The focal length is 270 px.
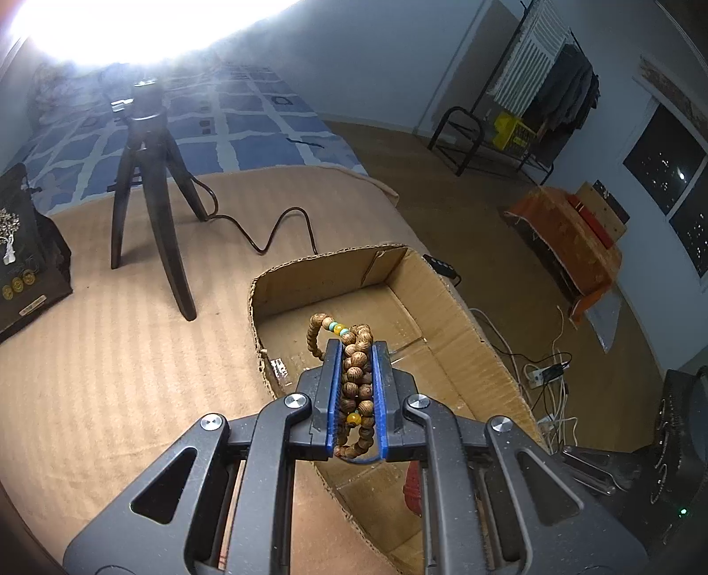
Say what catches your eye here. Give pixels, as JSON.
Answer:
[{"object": "bead bracelet", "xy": [354, 381]}]

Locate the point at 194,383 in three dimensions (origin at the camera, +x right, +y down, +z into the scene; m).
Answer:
(-0.132, 0.085, 0.186)

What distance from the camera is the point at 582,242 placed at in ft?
3.365

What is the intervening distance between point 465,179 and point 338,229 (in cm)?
151.5

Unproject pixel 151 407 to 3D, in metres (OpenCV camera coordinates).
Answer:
(-0.164, 0.103, 0.157)

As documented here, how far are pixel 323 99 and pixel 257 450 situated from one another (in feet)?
5.577

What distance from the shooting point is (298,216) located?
34.4 centimetres

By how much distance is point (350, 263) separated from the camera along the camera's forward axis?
0.822ft

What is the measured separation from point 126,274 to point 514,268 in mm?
1329

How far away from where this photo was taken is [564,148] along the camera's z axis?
193.8cm

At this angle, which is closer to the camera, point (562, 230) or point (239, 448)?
point (239, 448)

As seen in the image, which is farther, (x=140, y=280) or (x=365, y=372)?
(x=140, y=280)

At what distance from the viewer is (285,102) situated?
2.169ft

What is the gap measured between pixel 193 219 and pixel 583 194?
1910 mm

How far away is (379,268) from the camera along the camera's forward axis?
283 millimetres

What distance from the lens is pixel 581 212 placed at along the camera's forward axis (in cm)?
121.6

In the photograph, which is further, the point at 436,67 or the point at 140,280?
the point at 436,67

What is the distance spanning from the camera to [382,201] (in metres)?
0.438
